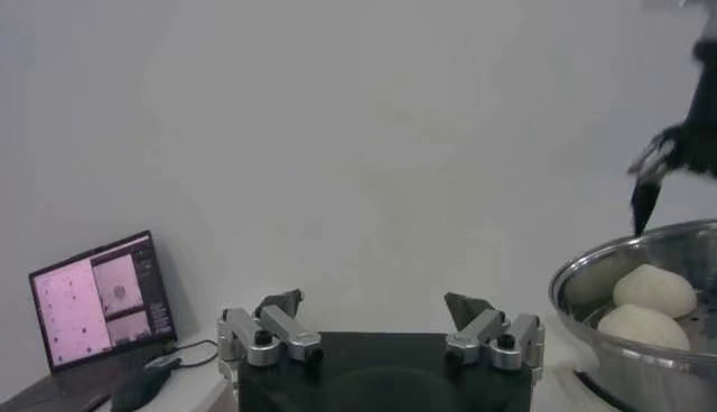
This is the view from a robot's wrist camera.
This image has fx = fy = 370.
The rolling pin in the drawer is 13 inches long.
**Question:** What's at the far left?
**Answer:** It's an open laptop with its screen on.

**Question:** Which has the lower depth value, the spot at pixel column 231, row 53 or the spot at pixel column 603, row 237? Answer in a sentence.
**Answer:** Measured from the camera, the closer of the spot at pixel column 231, row 53 and the spot at pixel column 603, row 237 is the spot at pixel column 603, row 237.

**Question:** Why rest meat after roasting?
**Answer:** So it keeps its juices

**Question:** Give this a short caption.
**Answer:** Robot workspace with buns and laptop

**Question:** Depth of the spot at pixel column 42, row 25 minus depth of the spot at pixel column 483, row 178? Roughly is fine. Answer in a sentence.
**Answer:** Seen from the camera, the spot at pixel column 42, row 25 lies further off than the spot at pixel column 483, row 178 by about 166 mm.

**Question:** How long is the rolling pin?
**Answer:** 13 inches

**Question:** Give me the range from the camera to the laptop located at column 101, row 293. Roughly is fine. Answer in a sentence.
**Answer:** In this image, the depth of the laptop located at column 101, row 293 is roughly 840 mm.

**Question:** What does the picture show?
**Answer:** A gripper's two silver and black fingers are in front of a pale wall, with an open laptop on the left and a metal pan holding two white buns on the right.

